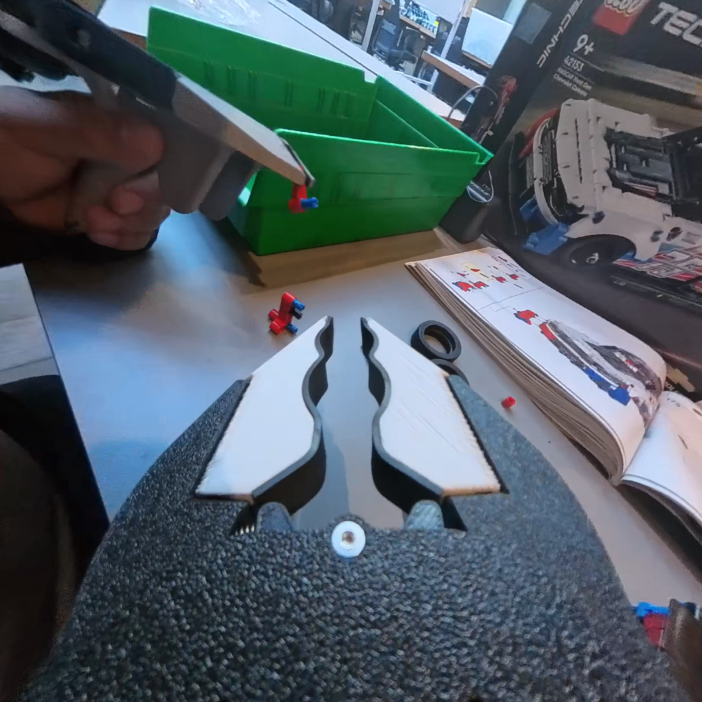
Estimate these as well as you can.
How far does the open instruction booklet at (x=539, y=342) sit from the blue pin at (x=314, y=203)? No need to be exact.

10 inches.

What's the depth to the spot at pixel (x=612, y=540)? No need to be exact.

8 inches.

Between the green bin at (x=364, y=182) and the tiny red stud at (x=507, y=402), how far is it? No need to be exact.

9 inches.

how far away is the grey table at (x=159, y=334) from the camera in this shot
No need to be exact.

7 inches.

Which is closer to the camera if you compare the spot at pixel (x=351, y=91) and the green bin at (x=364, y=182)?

The green bin at (x=364, y=182).

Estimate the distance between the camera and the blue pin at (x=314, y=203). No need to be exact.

6 inches.

